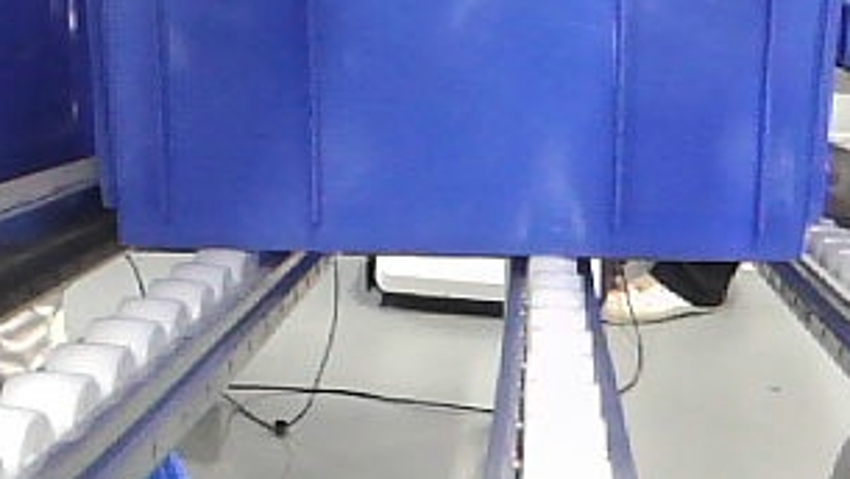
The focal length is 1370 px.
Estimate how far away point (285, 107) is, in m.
0.621
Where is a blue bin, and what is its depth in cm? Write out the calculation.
Location: (578, 57)
Edge pixels: (96, 47), (832, 66)
Span in the image = sqrt((832 - 96)^2 + (66 - 47)^2) = 736 px
Real span: about 33.3 cm
Depth = focal length * real span / span in the image = 1370 * 33.3 / 736 = 62.0 cm
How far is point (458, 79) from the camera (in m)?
0.612
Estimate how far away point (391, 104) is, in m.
0.619
